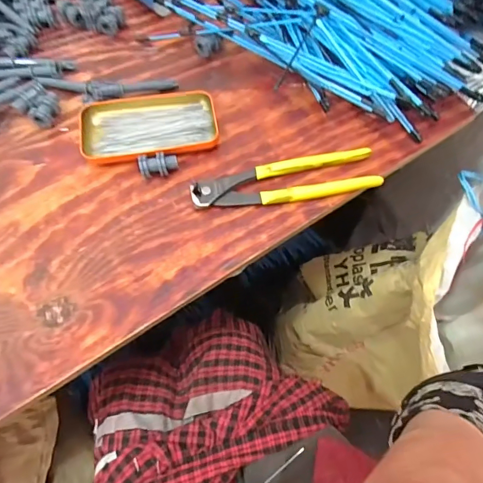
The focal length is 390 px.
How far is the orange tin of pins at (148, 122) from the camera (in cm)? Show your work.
Opposite edges: (80, 137), (217, 118)
True size across the view ≈ 15.4 cm
Apparent size = sqrt((217 - 80)^2 + (137 - 118)^2) = 138 px
Depth = focal length * true size / apparent size = 390 * 15.4 / 138 = 43.5 cm
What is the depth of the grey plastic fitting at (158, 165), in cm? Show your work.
Opposite edges: (138, 168), (178, 162)
True size across the view ≈ 4.2 cm
Apparent size = sqrt((178 - 138)^2 + (168 - 162)^2) = 40 px
Depth = focal length * true size / apparent size = 390 * 4.2 / 40 = 41.0 cm
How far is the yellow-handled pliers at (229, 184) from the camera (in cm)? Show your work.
Opposite edges: (190, 186), (369, 156)
True size across the view ≈ 19.4 cm
Apparent size = sqrt((369 - 190)^2 + (186 - 156)^2) = 181 px
Depth = focal length * true size / apparent size = 390 * 19.4 / 181 = 41.8 cm
